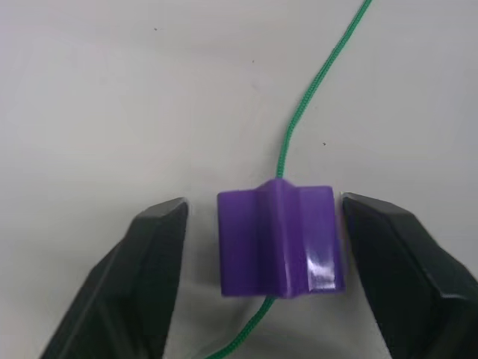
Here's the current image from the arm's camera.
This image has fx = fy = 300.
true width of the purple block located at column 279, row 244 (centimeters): 3.1
